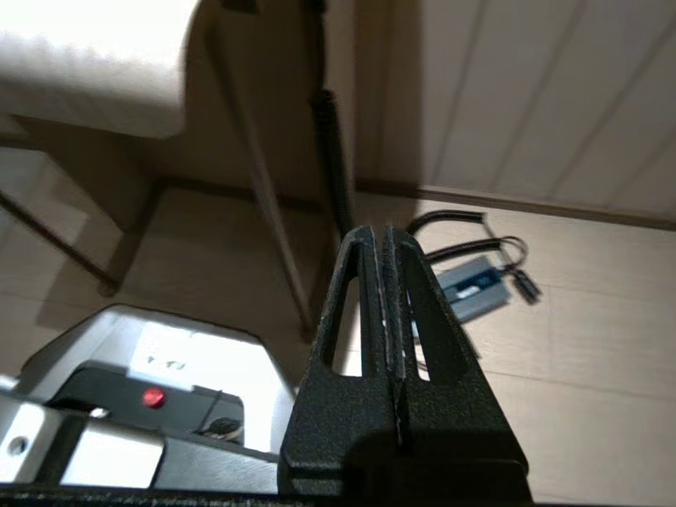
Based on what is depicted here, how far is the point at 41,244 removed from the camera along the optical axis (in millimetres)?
1050

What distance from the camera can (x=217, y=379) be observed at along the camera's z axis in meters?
0.650

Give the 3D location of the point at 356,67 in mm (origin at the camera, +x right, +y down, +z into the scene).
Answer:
(28, -292, 708)

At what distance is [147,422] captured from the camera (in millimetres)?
641

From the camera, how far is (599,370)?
87.3 cm

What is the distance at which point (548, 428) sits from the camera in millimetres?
841

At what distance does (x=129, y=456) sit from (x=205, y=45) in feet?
0.841

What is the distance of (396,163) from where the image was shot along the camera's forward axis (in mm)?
943

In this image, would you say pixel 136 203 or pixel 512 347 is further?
pixel 136 203

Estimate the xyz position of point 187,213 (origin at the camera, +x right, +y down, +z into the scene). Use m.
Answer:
(-0.355, -0.097, 1.070)

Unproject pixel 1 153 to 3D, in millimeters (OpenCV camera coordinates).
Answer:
(-866, -257, 1161)

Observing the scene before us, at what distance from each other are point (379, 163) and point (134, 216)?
22.79 inches

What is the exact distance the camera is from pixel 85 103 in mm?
264

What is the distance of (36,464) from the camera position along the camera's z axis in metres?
0.269

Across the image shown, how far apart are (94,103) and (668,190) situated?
3.171ft

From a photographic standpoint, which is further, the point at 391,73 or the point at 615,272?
the point at 615,272

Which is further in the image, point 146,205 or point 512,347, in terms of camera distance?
point 146,205

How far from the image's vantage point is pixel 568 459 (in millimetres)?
819

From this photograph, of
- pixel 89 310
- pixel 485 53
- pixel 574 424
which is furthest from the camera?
pixel 89 310

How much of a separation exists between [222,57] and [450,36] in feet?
1.422

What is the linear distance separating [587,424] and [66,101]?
94.0cm

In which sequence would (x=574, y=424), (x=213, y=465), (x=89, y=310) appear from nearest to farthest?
1. (x=213, y=465)
2. (x=574, y=424)
3. (x=89, y=310)

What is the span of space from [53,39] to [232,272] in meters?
0.784
